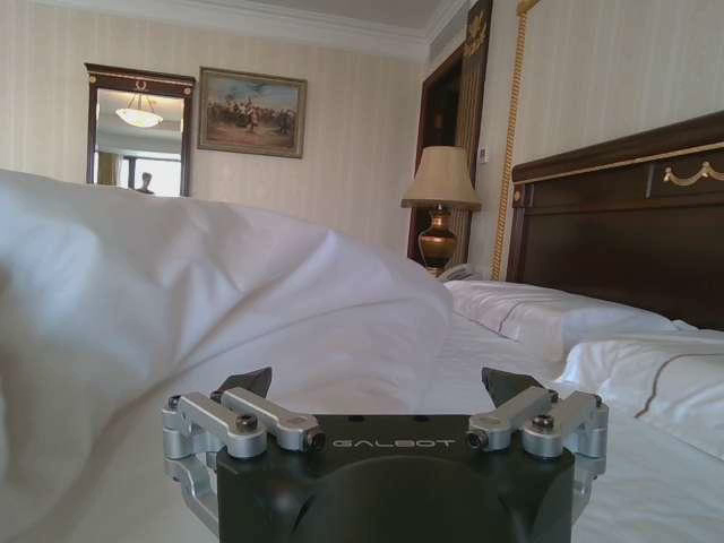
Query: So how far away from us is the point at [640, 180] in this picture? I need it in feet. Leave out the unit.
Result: 4.2
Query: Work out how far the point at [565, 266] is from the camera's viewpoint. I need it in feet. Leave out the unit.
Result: 5.3
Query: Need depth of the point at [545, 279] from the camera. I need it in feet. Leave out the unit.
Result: 5.7
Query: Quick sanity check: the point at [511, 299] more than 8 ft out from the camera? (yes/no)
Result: no
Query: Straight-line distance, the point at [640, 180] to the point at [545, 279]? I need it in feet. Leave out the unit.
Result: 1.8
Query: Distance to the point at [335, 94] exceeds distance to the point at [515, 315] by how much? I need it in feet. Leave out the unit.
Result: 7.3
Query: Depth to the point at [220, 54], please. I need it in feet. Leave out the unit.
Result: 10.7
